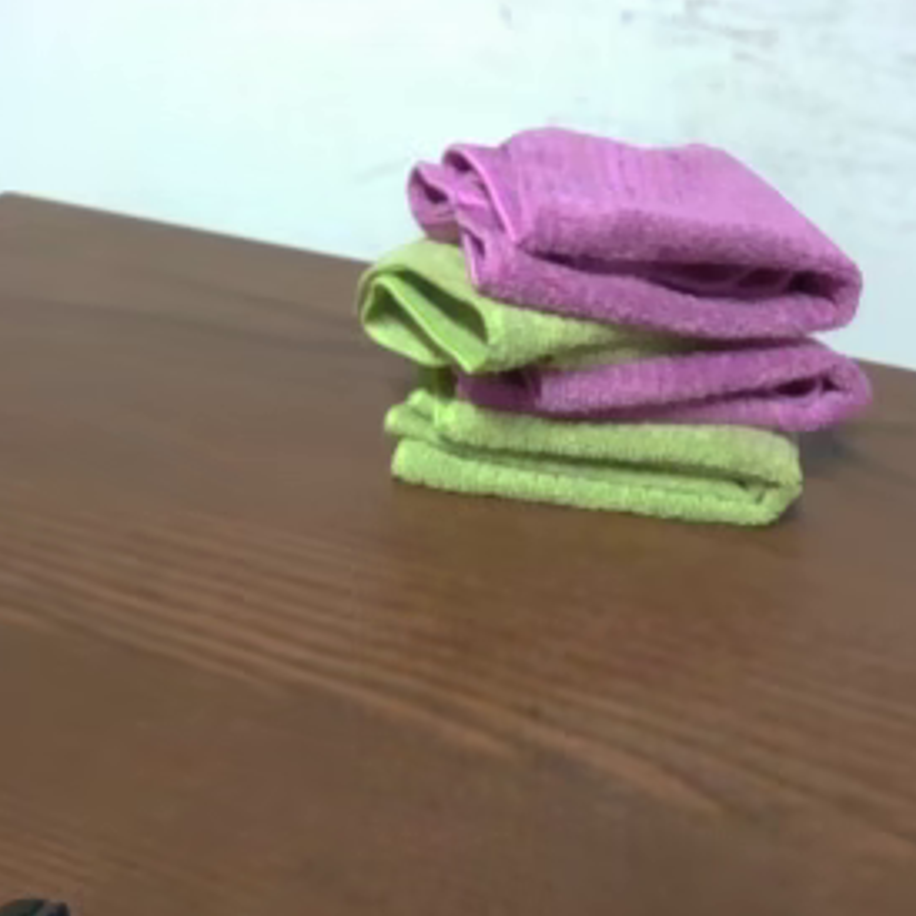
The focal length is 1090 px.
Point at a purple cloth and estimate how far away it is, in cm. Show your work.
Pixel: (643, 239)
Opposite edges: (413, 208), (851, 258)
Size in the image = √((851 - 413)² + (258 - 208)²) = 441 px
Actual size ≈ 16.2 cm
Distance from the camera = focal length × actual size / size in the image = 1090 × 16.2 / 441 = 40.0 cm
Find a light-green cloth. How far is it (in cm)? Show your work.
Pixel: (680, 473)
Opposite edges: (386, 423), (798, 492)
Size in the image = √((798 - 386)² + (492 - 423)²) = 418 px
Actual size ≈ 16.4 cm
Distance from the camera = focal length × actual size / size in the image = 1090 × 16.4 / 418 = 42.8 cm
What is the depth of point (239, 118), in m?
0.660
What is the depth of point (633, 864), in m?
0.293
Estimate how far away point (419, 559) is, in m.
0.399
